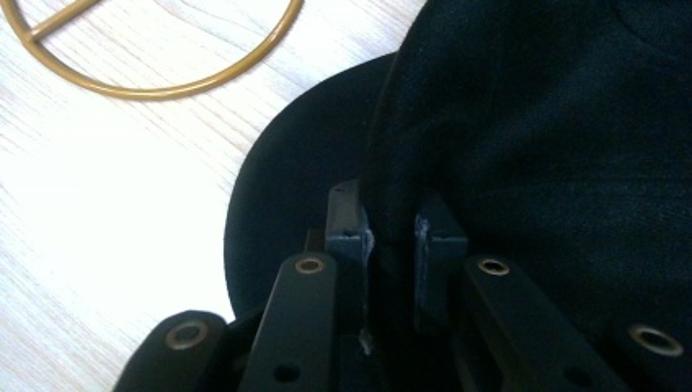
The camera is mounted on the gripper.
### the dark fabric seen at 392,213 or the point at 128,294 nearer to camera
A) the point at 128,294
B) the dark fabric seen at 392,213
B

